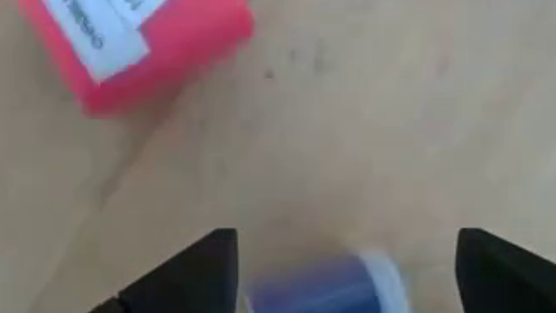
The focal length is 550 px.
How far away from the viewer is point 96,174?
0.426ft

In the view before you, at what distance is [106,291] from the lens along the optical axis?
0.433 ft

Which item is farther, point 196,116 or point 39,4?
point 196,116

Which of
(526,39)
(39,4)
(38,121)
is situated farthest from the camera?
(526,39)

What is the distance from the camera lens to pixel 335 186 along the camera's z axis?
0.464ft

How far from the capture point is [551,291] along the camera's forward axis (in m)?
0.073

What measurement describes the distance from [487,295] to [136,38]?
74mm

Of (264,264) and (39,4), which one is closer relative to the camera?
(39,4)

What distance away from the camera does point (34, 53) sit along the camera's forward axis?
12.6 centimetres

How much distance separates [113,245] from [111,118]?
0.099 ft

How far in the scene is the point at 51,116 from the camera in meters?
0.127

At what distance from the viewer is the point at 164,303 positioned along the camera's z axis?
0.239 ft

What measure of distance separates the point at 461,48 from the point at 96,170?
98 millimetres

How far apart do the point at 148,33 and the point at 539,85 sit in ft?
0.360

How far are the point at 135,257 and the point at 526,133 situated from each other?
0.109 metres

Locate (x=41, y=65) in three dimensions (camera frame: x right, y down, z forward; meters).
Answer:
(-0.054, -0.021, 0.126)

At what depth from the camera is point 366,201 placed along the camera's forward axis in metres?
0.143

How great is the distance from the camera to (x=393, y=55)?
0.143 m

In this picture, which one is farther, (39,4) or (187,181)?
(187,181)

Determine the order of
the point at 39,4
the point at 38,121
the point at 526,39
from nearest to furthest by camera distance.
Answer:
the point at 39,4, the point at 38,121, the point at 526,39

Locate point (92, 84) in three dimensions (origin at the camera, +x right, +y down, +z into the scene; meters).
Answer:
(-0.033, -0.013, 0.099)

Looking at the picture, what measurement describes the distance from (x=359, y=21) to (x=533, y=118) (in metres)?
0.057

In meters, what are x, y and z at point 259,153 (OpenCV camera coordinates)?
(-0.005, -0.001, 0.137)
